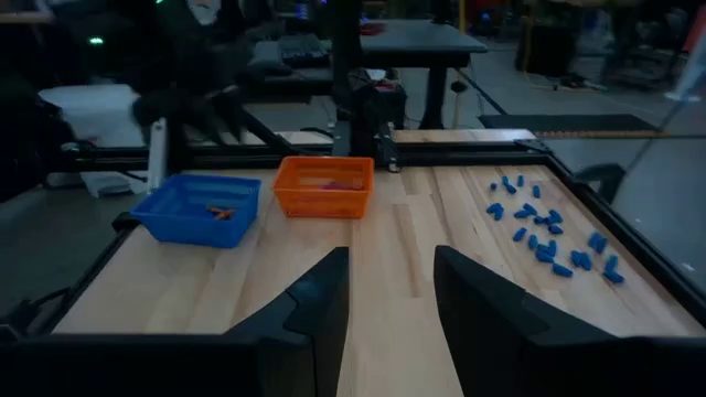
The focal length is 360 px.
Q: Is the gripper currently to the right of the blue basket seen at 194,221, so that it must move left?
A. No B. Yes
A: B.
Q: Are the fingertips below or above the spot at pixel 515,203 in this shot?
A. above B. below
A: B.
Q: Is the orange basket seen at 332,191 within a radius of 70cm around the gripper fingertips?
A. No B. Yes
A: B.
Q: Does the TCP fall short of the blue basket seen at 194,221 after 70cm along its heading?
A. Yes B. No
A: B.
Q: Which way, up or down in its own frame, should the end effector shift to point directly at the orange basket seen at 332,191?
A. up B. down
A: B.
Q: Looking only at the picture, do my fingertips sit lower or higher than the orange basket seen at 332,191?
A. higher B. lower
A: B.
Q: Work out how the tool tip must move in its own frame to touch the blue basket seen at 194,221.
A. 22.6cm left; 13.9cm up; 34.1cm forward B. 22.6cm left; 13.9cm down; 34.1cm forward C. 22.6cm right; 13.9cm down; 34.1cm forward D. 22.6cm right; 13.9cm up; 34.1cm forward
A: B.
